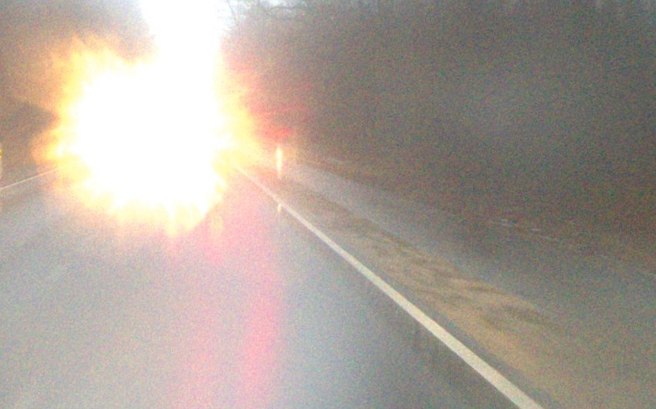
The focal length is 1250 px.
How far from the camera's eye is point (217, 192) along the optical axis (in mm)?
29987

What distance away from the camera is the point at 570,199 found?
93.5 feet

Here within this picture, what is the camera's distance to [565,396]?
7.81m

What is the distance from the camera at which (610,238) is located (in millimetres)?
20049

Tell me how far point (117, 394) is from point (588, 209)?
69.8 feet

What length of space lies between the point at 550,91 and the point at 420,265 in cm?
2262

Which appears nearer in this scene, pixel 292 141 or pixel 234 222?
pixel 234 222

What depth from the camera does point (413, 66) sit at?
56.7 meters

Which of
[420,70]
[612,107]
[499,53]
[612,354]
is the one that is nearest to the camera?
[612,354]

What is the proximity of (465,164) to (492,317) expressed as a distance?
25.8 metres

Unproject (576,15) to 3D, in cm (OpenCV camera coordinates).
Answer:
(595, -433, 3050)

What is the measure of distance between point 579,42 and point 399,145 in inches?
819

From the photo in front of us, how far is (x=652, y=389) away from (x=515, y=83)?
27.1 m

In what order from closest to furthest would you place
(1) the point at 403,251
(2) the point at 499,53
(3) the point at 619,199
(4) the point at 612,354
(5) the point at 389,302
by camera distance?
(4) the point at 612,354 → (5) the point at 389,302 → (1) the point at 403,251 → (3) the point at 619,199 → (2) the point at 499,53

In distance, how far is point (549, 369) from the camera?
342 inches

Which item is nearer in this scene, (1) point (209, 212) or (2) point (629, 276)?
(2) point (629, 276)

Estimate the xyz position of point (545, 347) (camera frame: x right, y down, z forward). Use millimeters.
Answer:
(1619, 1013, 9651)

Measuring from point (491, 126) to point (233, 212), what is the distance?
957cm

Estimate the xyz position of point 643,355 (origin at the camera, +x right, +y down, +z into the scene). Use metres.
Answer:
(2.28, 1.04, 9.40)

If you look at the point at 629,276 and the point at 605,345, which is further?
the point at 629,276

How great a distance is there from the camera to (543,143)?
116 feet

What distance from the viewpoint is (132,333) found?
924 cm

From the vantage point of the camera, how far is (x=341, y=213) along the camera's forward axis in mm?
23411
